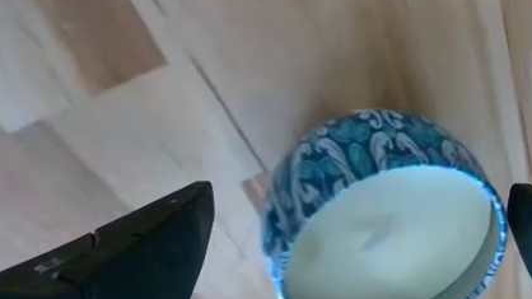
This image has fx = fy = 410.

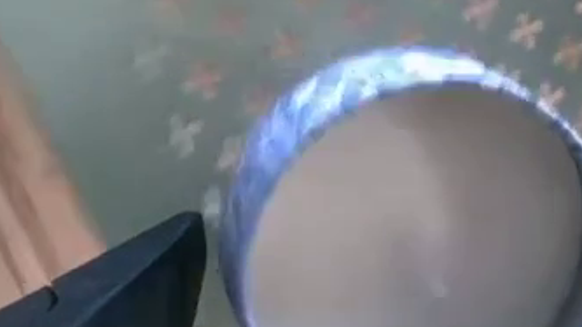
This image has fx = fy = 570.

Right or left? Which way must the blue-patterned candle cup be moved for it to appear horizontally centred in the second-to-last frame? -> left
